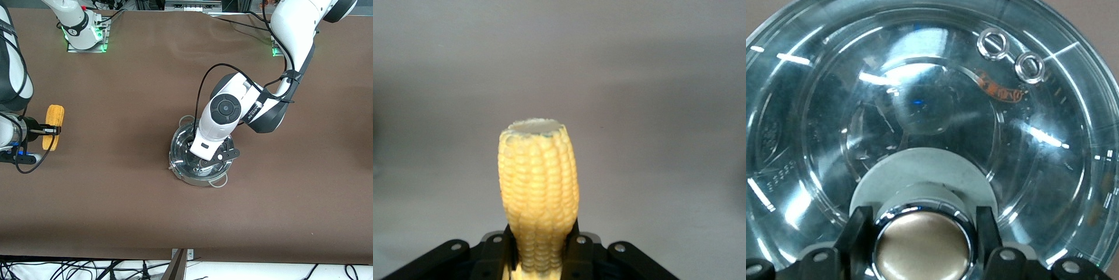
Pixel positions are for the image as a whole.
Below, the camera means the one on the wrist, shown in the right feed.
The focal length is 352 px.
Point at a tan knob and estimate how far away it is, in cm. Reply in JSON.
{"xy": [922, 256], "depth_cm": 13.7}
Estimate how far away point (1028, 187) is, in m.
0.207
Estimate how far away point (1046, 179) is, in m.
0.205
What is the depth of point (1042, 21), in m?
0.179
